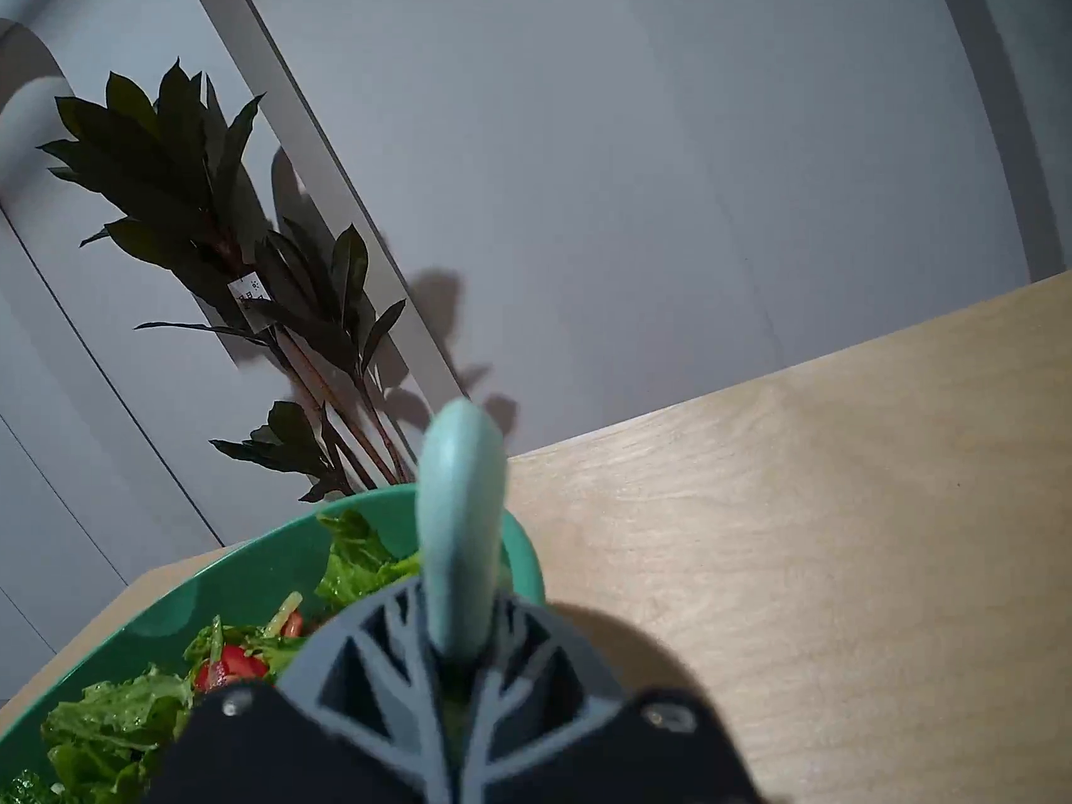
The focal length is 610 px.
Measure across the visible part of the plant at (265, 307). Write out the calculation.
Real size ≈ 107.3 cm
Opposite edges: (111, 75), (373, 470)
Apparent size = √((373 - 111)² + (470 - 75)²) = 474 px
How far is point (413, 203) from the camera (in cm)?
153.3
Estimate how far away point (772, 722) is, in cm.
16.0
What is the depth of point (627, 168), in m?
1.323
